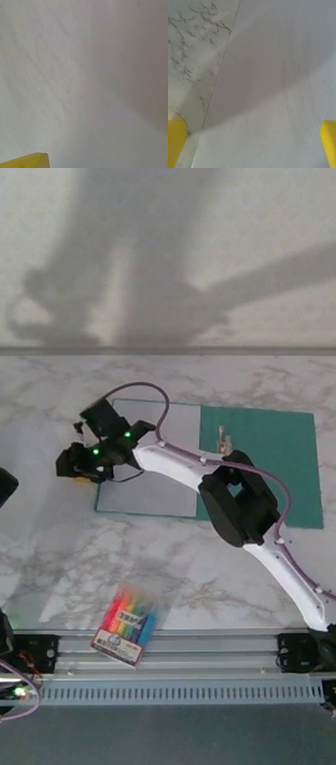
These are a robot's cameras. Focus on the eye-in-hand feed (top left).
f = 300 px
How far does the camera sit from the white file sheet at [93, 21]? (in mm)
~113 mm.
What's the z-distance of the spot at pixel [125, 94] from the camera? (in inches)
~4.2 in.
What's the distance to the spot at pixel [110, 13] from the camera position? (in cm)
~10.5 cm.
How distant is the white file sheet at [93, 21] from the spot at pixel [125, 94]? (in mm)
~30 mm.
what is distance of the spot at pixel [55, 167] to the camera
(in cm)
~15.9 cm.
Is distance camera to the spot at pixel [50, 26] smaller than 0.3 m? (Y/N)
Y.
